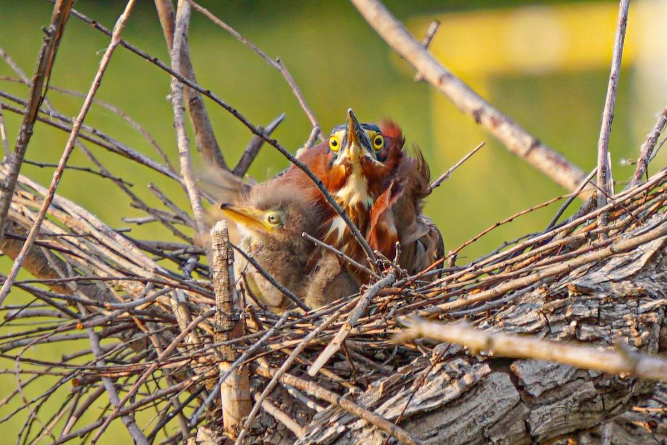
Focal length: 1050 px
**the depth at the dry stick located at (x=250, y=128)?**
Around 59.3 cm.

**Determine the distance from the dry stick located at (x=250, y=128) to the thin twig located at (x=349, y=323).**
Approximately 12.3 cm.

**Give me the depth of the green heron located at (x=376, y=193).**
The camera is 85.7 cm from the green heron located at (x=376, y=193).

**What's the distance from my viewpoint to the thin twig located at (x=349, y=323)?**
I'd estimate 59.5 cm.

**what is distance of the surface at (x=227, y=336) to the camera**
Approximately 67.4 cm.

